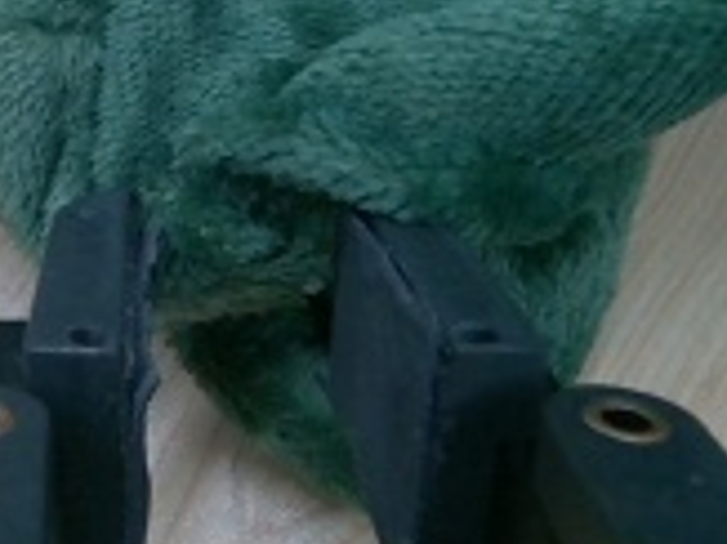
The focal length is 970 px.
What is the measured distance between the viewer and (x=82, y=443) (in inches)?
2.85

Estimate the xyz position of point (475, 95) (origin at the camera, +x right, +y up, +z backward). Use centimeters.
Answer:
(1.0, 1.6, -9.1)

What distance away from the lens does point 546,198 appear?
0.101 metres

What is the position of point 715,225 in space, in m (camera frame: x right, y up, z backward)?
(0.053, 0.008, -0.166)

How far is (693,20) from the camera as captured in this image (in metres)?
0.094

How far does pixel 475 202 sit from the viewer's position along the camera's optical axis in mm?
96

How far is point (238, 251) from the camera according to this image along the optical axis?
3.65 inches

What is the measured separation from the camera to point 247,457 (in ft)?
0.461

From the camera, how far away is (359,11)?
9.6 cm

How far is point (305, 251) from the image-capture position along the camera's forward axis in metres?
0.095

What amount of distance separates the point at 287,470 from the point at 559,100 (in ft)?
0.232

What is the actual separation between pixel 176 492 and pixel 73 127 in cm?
6.2

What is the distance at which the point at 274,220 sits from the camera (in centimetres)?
9.4

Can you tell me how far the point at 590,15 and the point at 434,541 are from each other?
48 mm

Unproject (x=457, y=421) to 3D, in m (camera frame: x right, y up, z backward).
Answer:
(0.007, -0.011, -0.078)

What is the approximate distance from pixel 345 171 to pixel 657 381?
8.2cm
